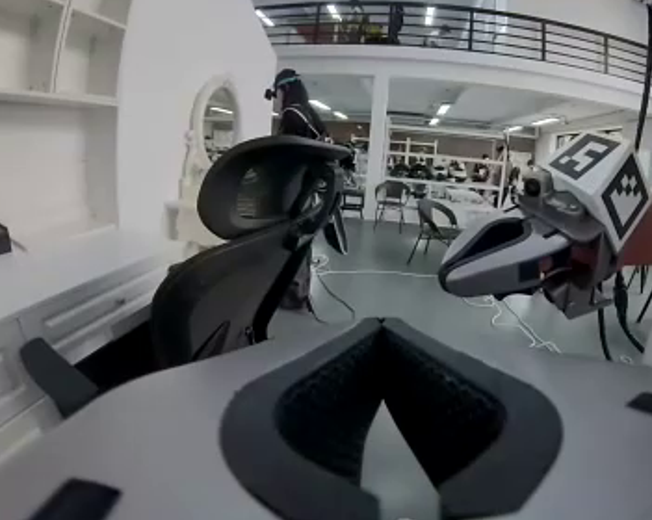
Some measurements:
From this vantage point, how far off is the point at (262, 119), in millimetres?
The depth is 2499 mm.
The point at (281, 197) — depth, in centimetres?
The depth is 46.7 cm.
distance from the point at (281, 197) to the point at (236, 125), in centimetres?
Straight line: 193.5 cm.
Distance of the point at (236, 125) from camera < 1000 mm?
no
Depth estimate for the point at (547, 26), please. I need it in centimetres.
Close to 249.1 cm.
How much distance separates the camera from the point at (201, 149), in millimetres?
Somewhere near 1746 mm.
